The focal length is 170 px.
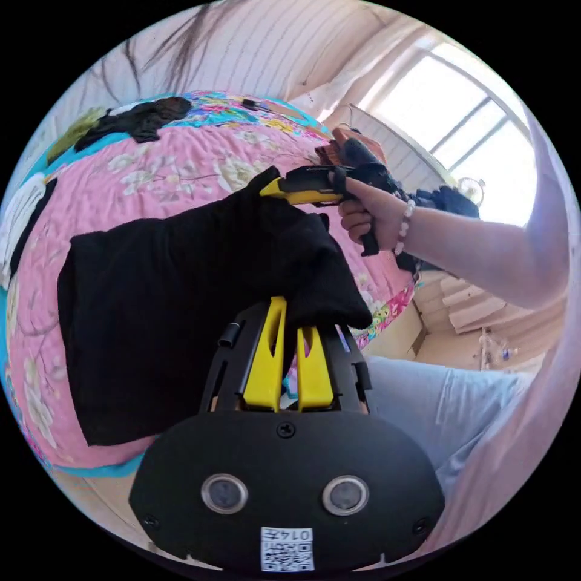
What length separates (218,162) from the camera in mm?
373

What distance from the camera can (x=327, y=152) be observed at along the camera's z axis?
514 mm

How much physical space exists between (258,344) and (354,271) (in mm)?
385

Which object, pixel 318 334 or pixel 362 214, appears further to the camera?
pixel 362 214

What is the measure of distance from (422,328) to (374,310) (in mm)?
1761

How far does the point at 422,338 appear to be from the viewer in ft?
5.148

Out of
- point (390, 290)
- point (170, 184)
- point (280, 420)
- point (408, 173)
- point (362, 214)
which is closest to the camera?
point (280, 420)

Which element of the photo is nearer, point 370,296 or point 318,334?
point 318,334

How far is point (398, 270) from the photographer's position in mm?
547

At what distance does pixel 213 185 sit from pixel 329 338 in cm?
46.3

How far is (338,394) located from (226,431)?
0.149 ft

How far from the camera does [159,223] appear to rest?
23.2 cm

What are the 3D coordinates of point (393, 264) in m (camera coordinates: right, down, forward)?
(0.350, -0.115, 0.535)

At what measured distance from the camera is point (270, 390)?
0.208ft

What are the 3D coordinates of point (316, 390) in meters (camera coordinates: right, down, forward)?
(0.010, 0.039, 0.065)

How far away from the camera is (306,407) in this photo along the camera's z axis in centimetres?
6.1

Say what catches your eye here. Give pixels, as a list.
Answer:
- pink floral bedspread [151,175]
- black turtleneck [175,302]

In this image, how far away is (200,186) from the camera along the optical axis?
335 mm
